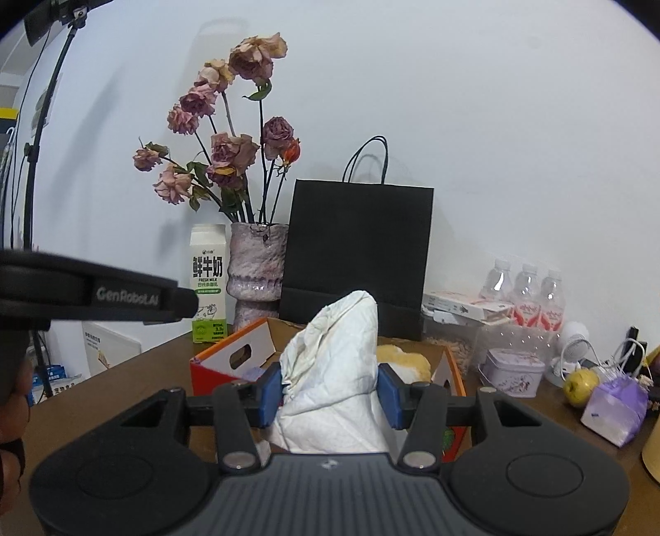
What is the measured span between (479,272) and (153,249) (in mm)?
856

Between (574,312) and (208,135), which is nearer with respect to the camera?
(574,312)

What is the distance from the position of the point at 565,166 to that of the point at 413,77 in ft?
1.251

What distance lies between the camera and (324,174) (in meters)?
0.618

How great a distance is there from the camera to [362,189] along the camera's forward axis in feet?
1.640

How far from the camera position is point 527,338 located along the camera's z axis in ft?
1.681

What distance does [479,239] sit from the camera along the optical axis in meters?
0.557

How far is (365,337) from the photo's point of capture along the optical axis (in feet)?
0.472

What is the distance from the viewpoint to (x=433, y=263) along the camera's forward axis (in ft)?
1.946

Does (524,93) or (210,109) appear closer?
(210,109)

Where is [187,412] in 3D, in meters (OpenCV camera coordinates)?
(-0.044, 0.035, 0.082)

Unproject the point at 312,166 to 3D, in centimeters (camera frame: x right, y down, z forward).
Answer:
(-3.9, -28.3, 62.1)

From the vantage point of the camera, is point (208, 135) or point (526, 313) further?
point (208, 135)

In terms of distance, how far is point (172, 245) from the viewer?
0.764m

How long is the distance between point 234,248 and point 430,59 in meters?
0.595

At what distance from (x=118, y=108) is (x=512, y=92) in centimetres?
121.2

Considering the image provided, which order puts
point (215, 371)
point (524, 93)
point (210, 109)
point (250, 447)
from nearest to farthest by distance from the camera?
1. point (250, 447)
2. point (215, 371)
3. point (210, 109)
4. point (524, 93)

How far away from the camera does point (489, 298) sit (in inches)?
20.86

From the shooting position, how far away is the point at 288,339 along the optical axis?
55.5cm

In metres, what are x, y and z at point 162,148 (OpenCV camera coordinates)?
(-0.361, -0.320, 0.528)

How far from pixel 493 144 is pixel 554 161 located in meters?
0.146

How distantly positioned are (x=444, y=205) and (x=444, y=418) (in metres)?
0.572

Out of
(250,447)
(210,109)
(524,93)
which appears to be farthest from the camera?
(524,93)
